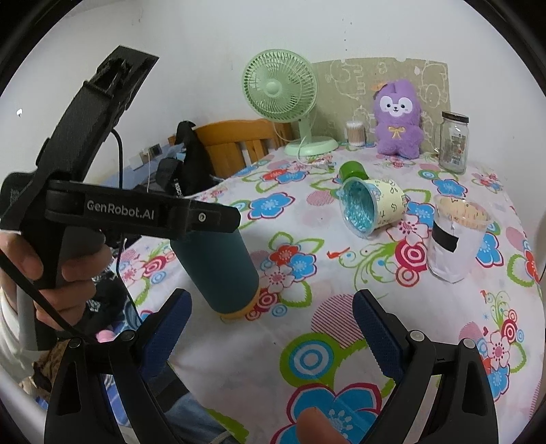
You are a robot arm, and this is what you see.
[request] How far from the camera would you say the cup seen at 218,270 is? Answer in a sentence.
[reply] The cup seen at 218,270 sits 17.3 centimeters from the camera.
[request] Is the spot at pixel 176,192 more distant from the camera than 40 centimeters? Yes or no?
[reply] yes
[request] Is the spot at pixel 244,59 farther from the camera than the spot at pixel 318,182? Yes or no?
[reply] yes
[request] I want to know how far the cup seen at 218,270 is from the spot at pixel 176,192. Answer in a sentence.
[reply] The Euclidean distance from the cup seen at 218,270 to the spot at pixel 176,192 measures 93.2 centimeters.
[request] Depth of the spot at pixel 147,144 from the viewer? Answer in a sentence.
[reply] Judging by eye, the spot at pixel 147,144 is 116.9 centimeters from the camera.
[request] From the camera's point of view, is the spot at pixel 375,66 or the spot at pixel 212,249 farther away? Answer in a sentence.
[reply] Seen from the camera, of the spot at pixel 212,249 and the spot at pixel 375,66 the further one is the spot at pixel 375,66.
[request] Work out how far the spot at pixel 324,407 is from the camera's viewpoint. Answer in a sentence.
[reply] The spot at pixel 324,407 is at a depth of 11.8 centimeters.
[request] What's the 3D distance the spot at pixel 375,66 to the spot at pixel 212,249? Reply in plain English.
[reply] Straight-line distance, the spot at pixel 375,66 to the spot at pixel 212,249: 64.6 centimeters.
